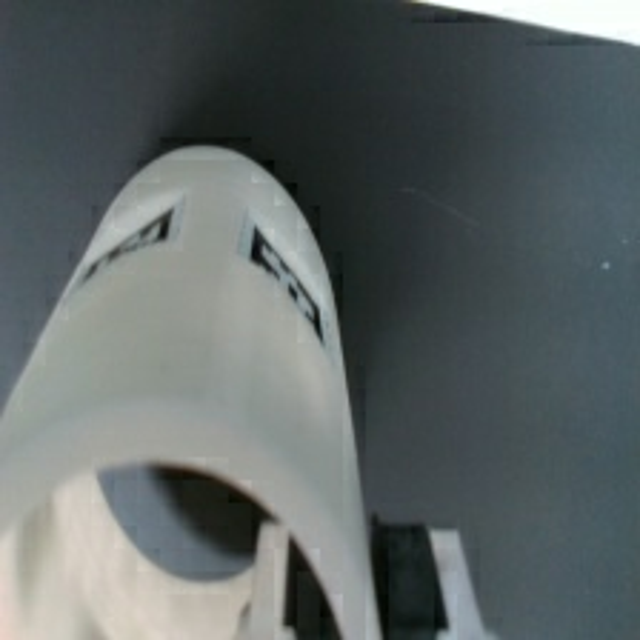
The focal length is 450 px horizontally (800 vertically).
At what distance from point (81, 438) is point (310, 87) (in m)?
0.102

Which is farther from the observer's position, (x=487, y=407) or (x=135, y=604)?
(x=487, y=407)

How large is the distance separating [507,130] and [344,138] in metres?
0.054

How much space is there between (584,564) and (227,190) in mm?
151

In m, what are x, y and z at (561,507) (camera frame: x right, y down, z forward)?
(0.087, 0.040, 0.167)

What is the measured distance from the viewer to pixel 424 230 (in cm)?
15.5

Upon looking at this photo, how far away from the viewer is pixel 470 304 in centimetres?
15.8

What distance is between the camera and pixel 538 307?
0.158 meters

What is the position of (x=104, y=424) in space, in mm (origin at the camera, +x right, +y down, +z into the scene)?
(-33, 9, 67)

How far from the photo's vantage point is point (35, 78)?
5.80 inches

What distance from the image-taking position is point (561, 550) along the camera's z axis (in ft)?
0.553

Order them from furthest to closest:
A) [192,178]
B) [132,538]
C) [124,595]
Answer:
[132,538]
[124,595]
[192,178]

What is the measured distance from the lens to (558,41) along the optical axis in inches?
5.82

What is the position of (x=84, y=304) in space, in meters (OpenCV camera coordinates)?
(-0.044, -0.001, 0.083)

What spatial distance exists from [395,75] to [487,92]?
0.030 metres

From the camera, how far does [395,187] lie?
0.501ft

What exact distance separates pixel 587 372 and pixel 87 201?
176 millimetres

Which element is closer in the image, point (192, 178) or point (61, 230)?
point (192, 178)

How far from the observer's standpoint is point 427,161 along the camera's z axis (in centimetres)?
15.2

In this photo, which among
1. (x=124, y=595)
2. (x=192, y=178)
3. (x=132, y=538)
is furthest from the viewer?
(x=132, y=538)

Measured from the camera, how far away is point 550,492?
0.544 ft

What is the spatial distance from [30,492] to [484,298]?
0.444ft

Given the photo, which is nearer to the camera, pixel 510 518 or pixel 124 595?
pixel 124 595
